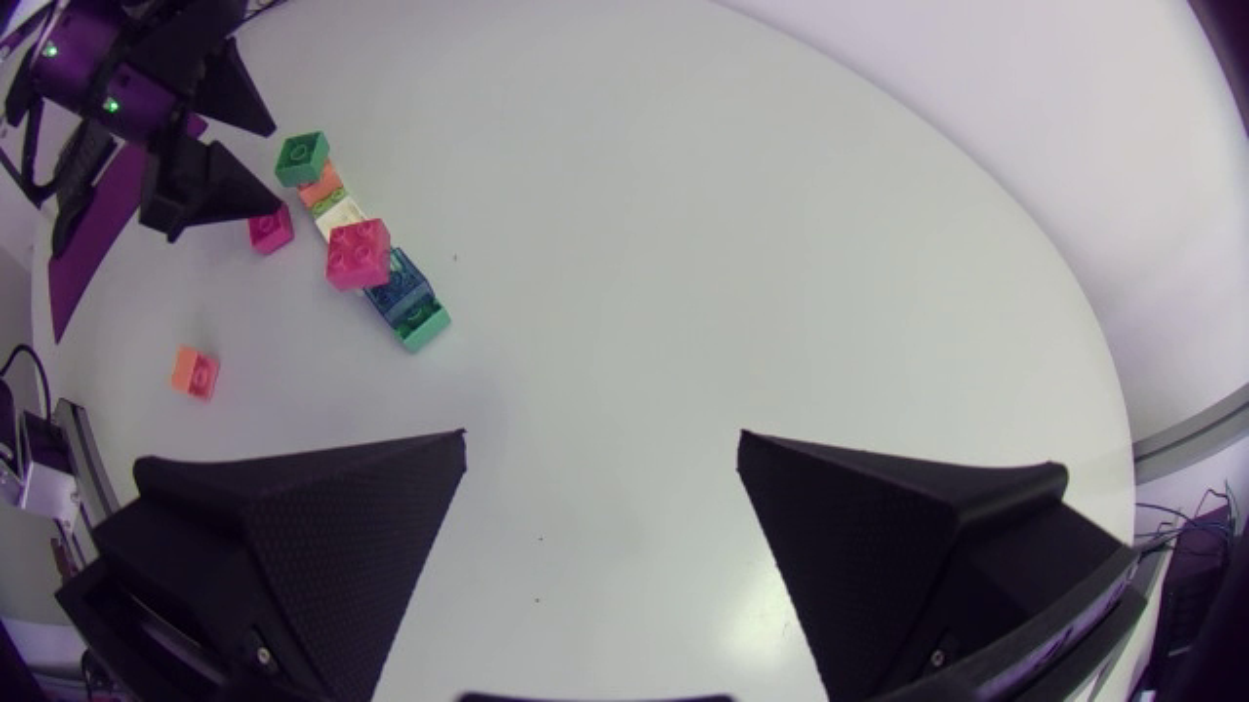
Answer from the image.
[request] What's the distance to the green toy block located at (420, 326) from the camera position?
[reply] 23.4 cm from the camera.
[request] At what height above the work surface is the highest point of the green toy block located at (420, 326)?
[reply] Its top is 2.3 cm up.
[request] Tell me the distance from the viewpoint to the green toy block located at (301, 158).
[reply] 22.6 cm, roughly.
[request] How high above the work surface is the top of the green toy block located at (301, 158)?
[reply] Its top is 6.6 cm up.
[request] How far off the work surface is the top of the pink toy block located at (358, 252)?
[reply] Its top is 6.9 cm up.
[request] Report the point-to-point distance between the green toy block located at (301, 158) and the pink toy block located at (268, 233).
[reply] Around 7.0 cm.
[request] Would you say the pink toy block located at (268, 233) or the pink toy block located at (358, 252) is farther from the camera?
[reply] I think the pink toy block located at (268, 233).
